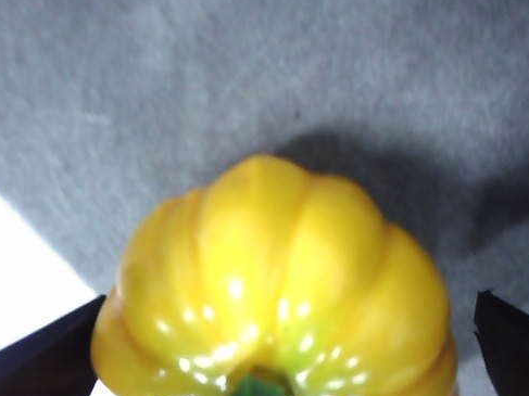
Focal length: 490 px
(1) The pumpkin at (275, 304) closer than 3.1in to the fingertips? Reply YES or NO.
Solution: YES
